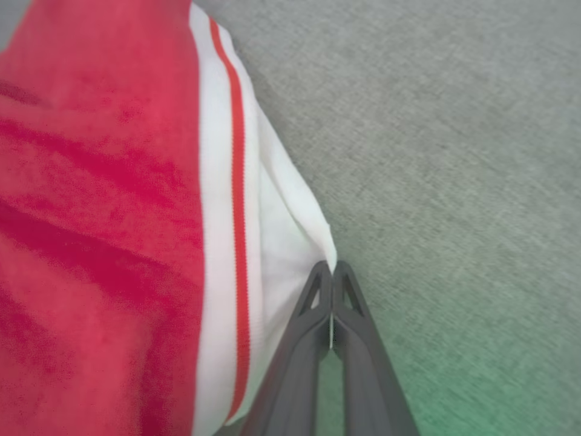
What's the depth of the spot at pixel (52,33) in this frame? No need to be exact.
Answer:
5 in
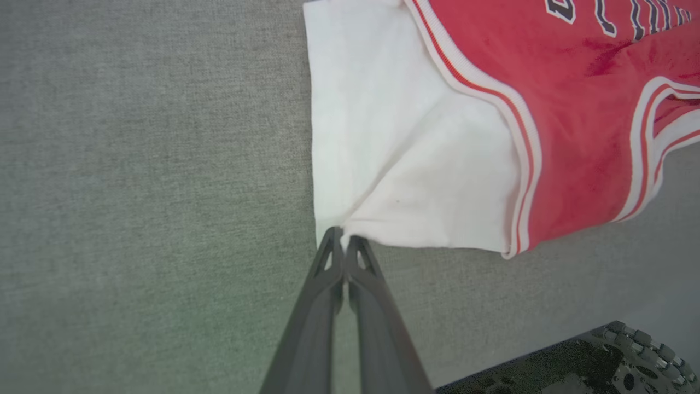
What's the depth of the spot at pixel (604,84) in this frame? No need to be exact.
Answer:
6 in
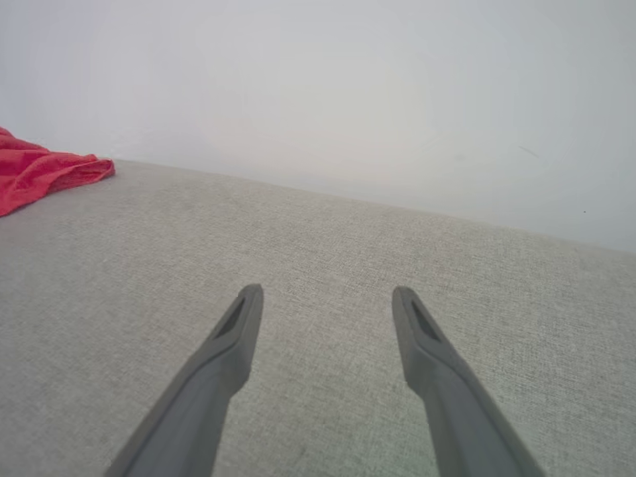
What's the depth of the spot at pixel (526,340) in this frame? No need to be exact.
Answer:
7 in
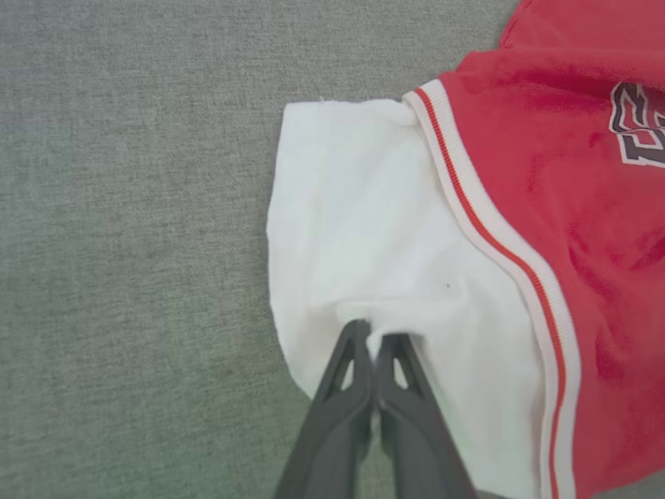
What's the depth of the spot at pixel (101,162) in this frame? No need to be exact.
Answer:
6 in
